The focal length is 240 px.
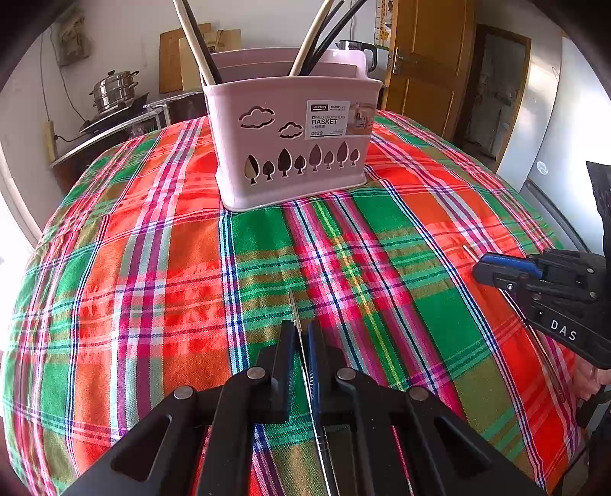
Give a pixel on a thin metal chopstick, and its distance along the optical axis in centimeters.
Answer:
(296, 309), 13.3 centimeters

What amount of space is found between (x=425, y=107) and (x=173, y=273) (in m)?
1.670

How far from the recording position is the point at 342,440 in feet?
0.294

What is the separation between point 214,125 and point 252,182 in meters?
0.060

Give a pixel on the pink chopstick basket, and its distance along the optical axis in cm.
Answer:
[294, 141], 16.8 cm

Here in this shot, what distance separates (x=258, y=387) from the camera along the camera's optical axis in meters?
0.072

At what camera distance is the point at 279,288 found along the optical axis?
14.5 cm

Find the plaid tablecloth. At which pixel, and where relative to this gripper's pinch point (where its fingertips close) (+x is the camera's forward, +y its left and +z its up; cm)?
[153, 267], offset (1.8, 11.0, 3.4)

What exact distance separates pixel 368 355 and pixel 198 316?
0.102 meters

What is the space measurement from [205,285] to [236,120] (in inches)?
4.58

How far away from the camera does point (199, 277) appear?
14.7 centimetres

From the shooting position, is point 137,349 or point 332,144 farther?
point 332,144

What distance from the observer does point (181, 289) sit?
0.140 m

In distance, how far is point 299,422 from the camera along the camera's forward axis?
0.096 meters

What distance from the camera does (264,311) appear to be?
0.135 meters

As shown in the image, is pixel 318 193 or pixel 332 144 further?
pixel 318 193

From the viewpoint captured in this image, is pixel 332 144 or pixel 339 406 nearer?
pixel 339 406

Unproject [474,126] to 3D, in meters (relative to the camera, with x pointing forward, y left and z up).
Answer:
(2.193, -2.420, 1.983)

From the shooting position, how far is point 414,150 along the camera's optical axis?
0.998 ft

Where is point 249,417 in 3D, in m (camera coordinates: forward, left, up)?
(0.060, 0.016, -0.046)
